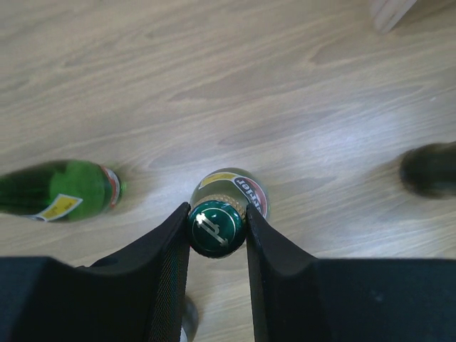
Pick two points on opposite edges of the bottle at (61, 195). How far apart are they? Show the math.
Real size ≈ 5.9 cm
Edges: (61, 160), (61, 221)
Size in the image = 221 − 160 = 61 px
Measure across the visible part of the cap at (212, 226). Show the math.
Real size ≈ 2.6 cm
Edges: (187, 226), (245, 226)
Size in the image = 245 − 187 = 58 px
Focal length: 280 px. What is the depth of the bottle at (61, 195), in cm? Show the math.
Distance = focal length × real size / size in the image = 280 × 5.9 / 61 = 27.1 cm
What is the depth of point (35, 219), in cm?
24.6
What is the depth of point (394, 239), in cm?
33.6
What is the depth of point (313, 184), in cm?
34.6
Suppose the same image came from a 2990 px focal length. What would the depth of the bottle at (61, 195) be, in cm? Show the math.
Distance = focal length × real size / size in the image = 2990 × 5.9 / 61 = 289.2 cm
